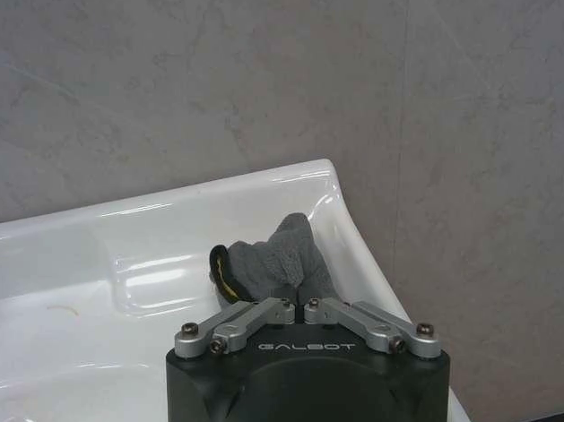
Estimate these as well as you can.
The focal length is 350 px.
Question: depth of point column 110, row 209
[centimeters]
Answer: About 31.2 centimeters.

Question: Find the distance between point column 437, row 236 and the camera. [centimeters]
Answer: About 42.9 centimeters.

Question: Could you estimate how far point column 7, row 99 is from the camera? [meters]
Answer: About 0.264 meters.

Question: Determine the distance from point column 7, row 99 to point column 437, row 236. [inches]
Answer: About 17.6 inches.

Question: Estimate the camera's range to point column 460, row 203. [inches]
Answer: About 16.1 inches.

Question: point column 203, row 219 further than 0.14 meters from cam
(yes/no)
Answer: Yes.

